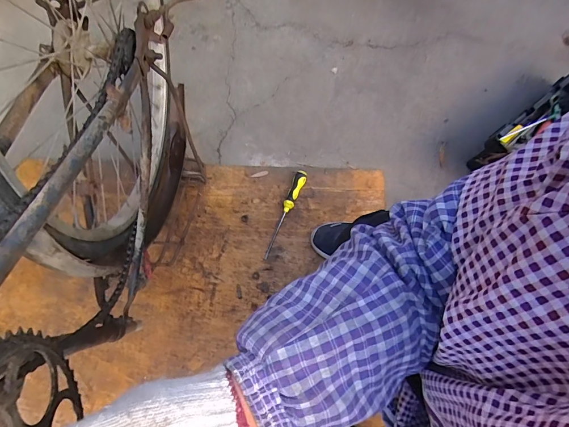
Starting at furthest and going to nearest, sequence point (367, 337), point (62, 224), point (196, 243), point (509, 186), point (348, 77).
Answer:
point (348, 77) > point (196, 243) > point (62, 224) > point (367, 337) > point (509, 186)

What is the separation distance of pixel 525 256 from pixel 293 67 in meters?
0.962

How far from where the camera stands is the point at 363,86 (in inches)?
39.95

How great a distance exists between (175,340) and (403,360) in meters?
0.666

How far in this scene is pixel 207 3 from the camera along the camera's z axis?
3.411ft

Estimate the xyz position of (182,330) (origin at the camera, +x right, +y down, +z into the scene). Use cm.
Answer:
(-24.5, 27.9, 79.8)

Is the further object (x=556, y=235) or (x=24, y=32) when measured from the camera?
(x=24, y=32)

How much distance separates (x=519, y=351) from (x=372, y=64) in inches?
39.29

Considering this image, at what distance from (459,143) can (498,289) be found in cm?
90.7

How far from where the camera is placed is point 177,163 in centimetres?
85.4

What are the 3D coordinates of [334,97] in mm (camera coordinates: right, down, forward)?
(148, -345, 990)

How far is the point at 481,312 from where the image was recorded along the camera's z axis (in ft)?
0.627

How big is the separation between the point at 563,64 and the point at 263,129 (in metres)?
0.988

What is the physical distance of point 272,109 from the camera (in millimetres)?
975

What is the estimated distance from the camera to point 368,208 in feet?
2.884

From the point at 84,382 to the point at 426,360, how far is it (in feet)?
2.618

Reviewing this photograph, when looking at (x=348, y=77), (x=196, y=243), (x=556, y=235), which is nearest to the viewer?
(x=556, y=235)

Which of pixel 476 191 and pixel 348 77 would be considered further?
pixel 348 77

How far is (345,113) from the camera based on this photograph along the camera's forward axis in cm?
98.5

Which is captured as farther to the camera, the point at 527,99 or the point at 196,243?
the point at 527,99

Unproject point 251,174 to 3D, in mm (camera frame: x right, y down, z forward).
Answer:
(-89, -106, 897)

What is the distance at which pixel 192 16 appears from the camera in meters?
1.008

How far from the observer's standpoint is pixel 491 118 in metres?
0.997
